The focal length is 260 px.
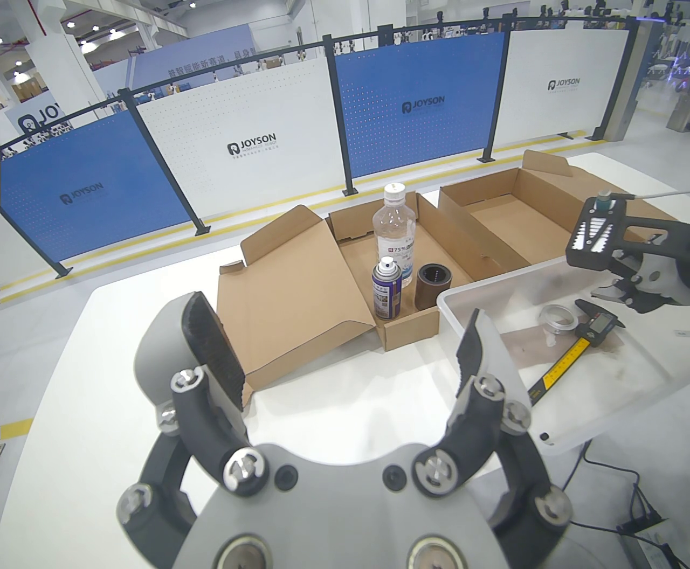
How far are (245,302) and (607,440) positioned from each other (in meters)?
0.573

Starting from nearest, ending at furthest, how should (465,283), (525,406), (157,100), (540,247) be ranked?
(525,406) < (465,283) < (540,247) < (157,100)

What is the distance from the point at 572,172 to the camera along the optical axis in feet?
2.151

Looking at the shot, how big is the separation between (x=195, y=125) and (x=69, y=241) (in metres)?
1.718

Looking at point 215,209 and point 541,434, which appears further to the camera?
point 215,209

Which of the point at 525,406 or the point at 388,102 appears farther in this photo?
the point at 388,102

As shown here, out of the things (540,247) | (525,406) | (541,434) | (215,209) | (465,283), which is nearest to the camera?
(525,406)

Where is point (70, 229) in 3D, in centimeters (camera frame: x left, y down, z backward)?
(252.3, -62.2, -224.8)

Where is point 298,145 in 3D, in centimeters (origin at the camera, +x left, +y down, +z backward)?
(36.0, -130.9, -221.1)

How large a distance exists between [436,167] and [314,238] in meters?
2.577

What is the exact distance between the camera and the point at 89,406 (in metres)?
0.406

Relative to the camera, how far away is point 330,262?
0.465m

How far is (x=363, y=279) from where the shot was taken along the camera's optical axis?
1.668 ft

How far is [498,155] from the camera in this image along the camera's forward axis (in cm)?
256.6

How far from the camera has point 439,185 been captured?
232.7 cm

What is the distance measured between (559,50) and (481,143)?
3.169ft

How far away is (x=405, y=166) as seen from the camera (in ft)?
8.312

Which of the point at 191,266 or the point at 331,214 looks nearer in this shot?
the point at 331,214

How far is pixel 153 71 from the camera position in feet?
6.964

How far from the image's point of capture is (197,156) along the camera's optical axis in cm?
211.1

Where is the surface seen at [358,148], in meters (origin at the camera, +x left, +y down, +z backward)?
(-0.174, -1.341, -2.328)

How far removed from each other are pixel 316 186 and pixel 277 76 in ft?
2.955

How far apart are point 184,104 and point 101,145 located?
2.444 feet
